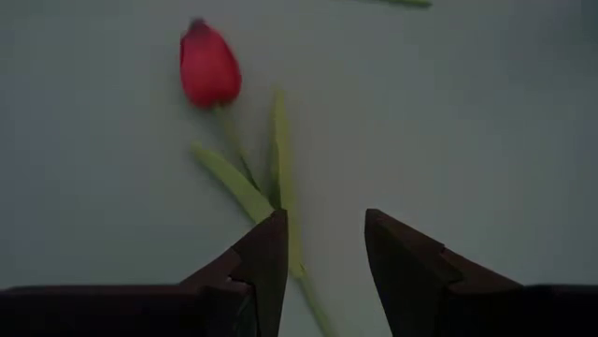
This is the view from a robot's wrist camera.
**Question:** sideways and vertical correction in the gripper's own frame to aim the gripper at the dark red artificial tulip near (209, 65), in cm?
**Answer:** 6.1 centimetres to the left; 5.4 centimetres up

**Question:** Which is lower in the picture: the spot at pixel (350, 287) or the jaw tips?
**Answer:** The spot at pixel (350, 287)

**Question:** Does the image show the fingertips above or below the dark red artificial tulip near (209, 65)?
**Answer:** Below

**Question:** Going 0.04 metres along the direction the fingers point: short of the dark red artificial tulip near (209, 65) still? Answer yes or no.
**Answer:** Yes

